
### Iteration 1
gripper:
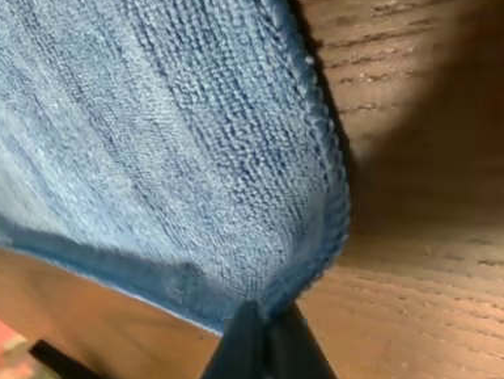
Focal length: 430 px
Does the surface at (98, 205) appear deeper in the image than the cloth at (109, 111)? yes
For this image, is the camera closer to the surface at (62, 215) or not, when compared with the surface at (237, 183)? no
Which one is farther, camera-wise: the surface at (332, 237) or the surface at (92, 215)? The farther one is the surface at (92, 215).
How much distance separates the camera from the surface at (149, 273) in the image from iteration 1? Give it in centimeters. Close to 15.8 centimeters.

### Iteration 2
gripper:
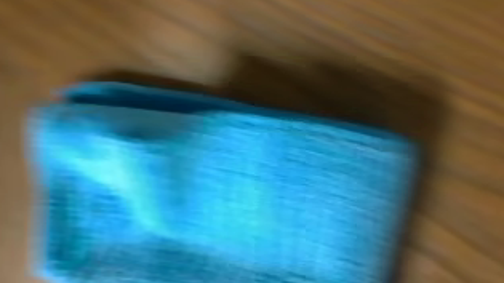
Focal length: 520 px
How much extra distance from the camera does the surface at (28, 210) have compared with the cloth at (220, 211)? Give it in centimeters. My estimate is 6.3 centimeters.
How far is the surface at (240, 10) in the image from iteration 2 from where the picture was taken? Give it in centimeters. 22.7 centimeters from the camera.
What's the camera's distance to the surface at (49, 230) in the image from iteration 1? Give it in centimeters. The camera is 20.7 centimeters from the surface at (49, 230) in the image from iteration 1.
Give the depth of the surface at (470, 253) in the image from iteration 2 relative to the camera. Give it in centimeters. Roughly 21.3 centimeters.
